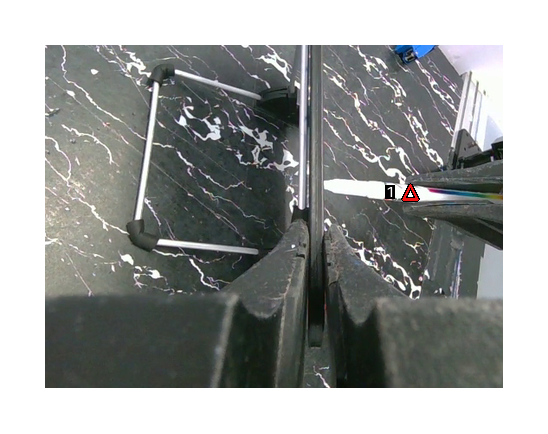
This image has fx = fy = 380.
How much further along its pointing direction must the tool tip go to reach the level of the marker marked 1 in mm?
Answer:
53 mm
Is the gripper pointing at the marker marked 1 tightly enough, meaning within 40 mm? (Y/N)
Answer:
N
